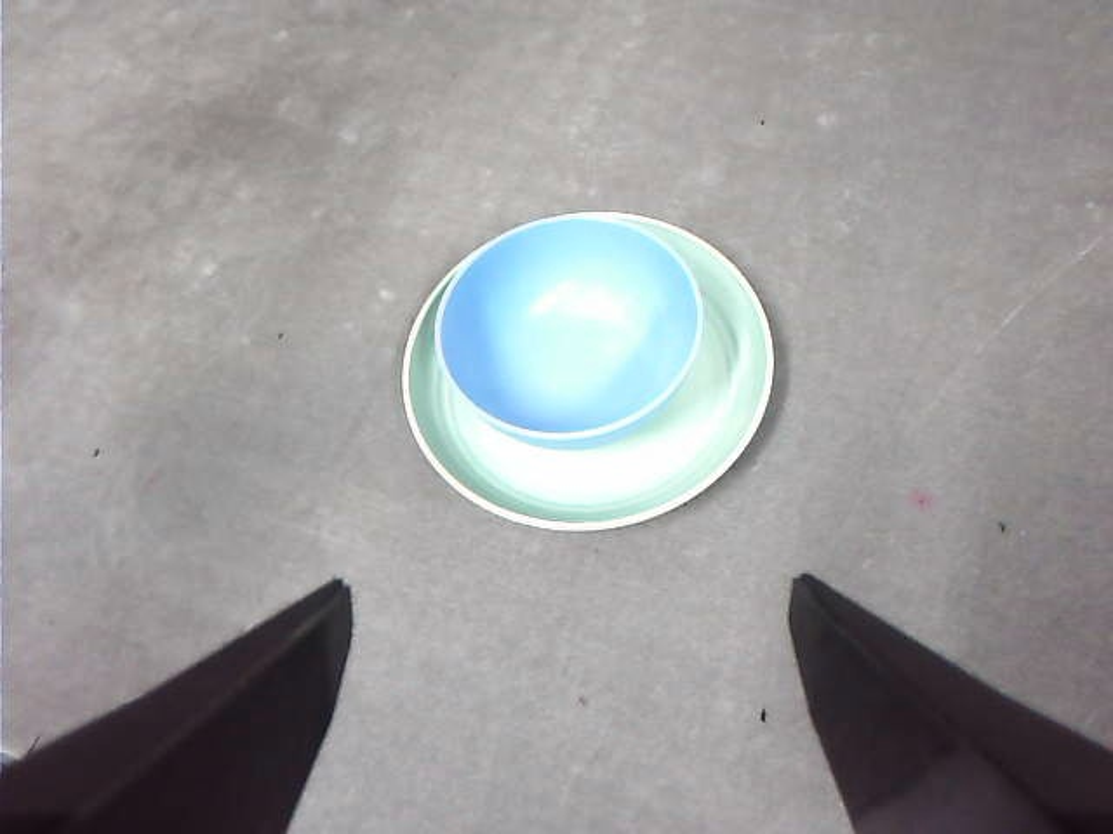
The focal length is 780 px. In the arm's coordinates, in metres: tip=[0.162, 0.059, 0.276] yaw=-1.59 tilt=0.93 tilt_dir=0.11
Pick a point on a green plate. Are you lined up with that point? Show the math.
Green plate: at (619, 482)
Going straight down, the gripper lands at: (664, 794)
Offset right in the picture ≈ -0.014 m
Offset up in the picture ≈ 0.146 m
Picture right, in the arm's axes = (cos(yaw), sin(yaw)) = (cos(-1.59), sin(-1.59)) = (-0.019, -1.000)
Picture up, in the arm's axes = (-sin(yaw), cos(yaw)) = (1.000, -0.019)
Move = offset right × picture right + offset up × picture up = -0.014 × (-0.019, -1.000) + 0.146 × (1.000, -0.019) = (0.146, 0.011) m
Goal = tip + move = (0.162, 0.059) + (0.146, 0.011) = (0.308, 0.070) m
Distance to move = √(0.146² + 0.011²) = 0.146 m
Lined up (within 0.02 m)? 0.146 ≥ 0.02, so no
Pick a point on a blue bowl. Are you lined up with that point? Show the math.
Blue bowl: at (569, 320)
Going straight down, the gripper lands at: (664, 794)
Offset right in the picture ≈ -0.041 m
Offset up in the picture ≈ 0.253 m
Picture right, in the arm's axes = (cos(yaw), sin(yaw)) = (cos(-1.59), sin(-1.59)) = (-0.019, -1.000)
Picture up, in the arm's axes = (-sin(yaw), cos(yaw)) = (1.000, -0.019)
Move = offset right × picture right + offset up × picture up = -0.041 × (-0.019, -1.000) + 0.253 × (1.000, -0.019) = (0.254, 0.036) m
Goal = tip + move = (0.162, 0.059) + (0.254, 0.036) = (0.416, 0.095) m
Distance to move = √(0.254² + 0.036²) = 0.257 m
Lined up (within 0.02 m)? 0.257 ≥ 0.02, so no
